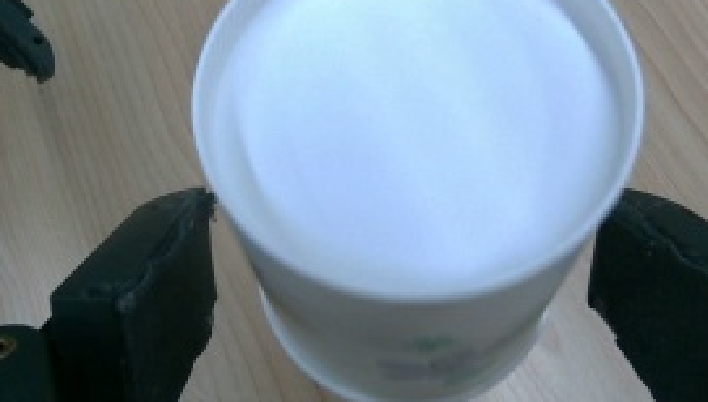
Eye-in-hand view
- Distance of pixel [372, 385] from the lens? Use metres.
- Somewhere near 0.123 m.
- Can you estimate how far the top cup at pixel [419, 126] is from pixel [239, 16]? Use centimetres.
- roughly 3.7 cm
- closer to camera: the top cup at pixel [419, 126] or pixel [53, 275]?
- The nearer one is the top cup at pixel [419, 126].
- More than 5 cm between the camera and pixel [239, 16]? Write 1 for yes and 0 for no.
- 1
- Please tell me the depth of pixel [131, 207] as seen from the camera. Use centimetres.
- It's 26.8 cm away.
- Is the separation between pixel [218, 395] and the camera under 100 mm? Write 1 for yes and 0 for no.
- 0
